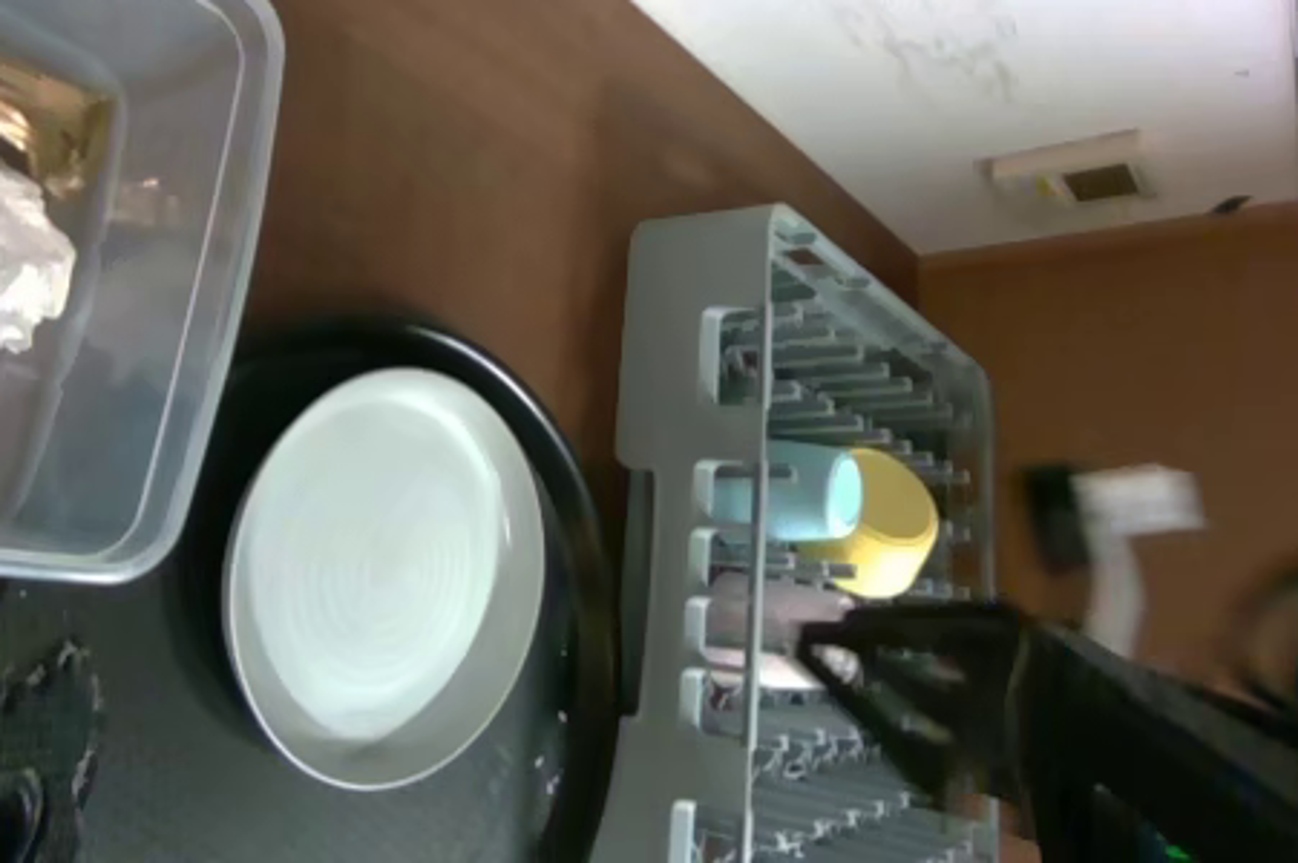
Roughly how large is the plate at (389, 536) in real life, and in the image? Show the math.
Actual size ~ 18.6 cm
Edges: (384, 372), (384, 786)
Size in the image = 786 - 372 = 414 px
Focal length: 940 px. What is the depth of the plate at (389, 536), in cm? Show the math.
Distance = focal length * actual size / size in the image = 940 * 18.6 / 414 = 42.2 cm
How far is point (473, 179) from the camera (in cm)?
52.4
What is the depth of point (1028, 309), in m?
1.032
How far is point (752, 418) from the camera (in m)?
0.552
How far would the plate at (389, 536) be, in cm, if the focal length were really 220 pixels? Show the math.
Distance = focal length * actual size / size in the image = 220 * 18.6 / 414 = 9.9 cm
